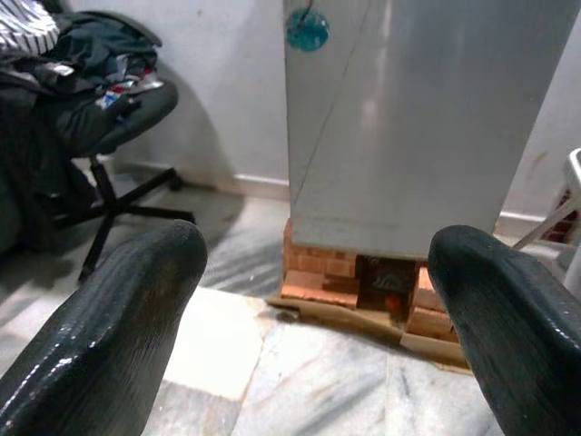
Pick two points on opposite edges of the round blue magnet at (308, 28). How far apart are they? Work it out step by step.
Physical span ≈ 7.6 cm
Endpoints: (288, 44), (324, 16)
Apparent span = √((324 - 288)² + (44 - 16)²) = 46 px
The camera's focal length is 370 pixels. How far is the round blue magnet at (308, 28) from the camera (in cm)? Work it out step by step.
Distance = focal length · physical span / apparent span = 370 · 7.6 / 46 = 61.1 cm
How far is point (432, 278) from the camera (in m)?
0.103
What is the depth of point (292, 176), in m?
0.822
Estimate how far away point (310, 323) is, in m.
1.001
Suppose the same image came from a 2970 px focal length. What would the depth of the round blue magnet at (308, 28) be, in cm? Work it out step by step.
Distance = focal length · physical span / apparent span = 2970 · 7.6 / 46 = 490.7 cm
